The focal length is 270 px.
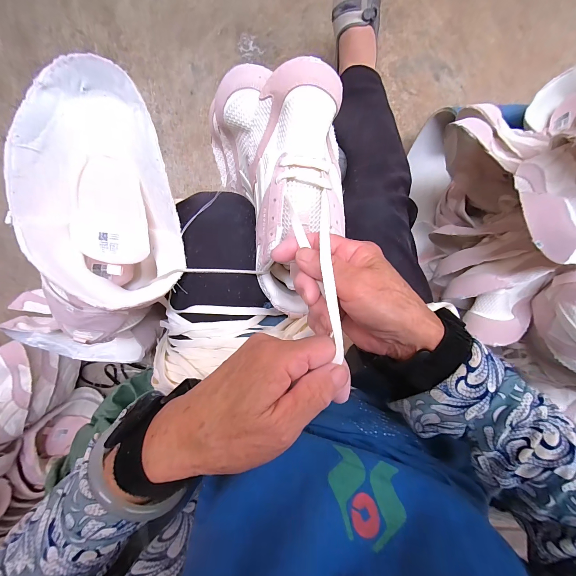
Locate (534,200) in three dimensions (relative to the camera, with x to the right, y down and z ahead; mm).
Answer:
(262, -93, 289)

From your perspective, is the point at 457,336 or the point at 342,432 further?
the point at 342,432

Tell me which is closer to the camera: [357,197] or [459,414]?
[459,414]

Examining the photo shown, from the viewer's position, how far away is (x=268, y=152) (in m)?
0.261

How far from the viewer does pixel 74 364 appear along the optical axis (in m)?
0.657

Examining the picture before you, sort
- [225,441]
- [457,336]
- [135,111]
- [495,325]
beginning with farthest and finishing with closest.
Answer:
[495,325]
[135,111]
[457,336]
[225,441]

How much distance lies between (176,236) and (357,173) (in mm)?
220

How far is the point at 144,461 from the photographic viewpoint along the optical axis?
14.9 centimetres

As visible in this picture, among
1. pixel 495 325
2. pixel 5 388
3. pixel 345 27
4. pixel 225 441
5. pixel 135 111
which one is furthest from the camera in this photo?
pixel 5 388

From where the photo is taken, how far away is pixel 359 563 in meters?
0.175

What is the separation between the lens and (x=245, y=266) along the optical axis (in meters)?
0.296

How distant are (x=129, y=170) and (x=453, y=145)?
1.588 feet

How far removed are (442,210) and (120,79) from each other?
1.979 feet

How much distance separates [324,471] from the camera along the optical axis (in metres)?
0.206

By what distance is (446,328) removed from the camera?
0.186 metres

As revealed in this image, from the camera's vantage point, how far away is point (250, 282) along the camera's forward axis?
0.981 feet

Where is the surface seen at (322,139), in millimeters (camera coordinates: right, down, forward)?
(31, -136, 248)

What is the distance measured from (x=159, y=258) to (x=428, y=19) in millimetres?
754

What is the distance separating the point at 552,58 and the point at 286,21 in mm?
597

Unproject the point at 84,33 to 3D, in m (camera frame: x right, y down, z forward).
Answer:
(-0.430, -0.539, 0.573)

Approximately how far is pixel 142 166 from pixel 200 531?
30.0 cm

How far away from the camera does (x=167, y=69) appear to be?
58.7 centimetres

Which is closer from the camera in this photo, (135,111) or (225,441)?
(225,441)
